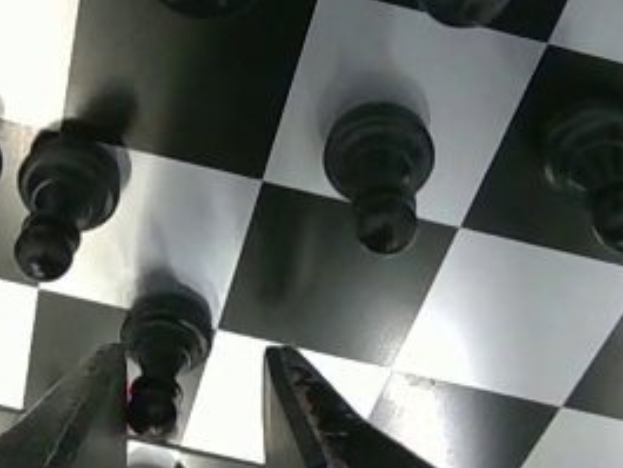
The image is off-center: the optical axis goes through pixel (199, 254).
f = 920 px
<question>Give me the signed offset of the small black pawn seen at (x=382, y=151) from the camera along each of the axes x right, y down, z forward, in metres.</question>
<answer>(0.025, -0.014, 0.127)</answer>
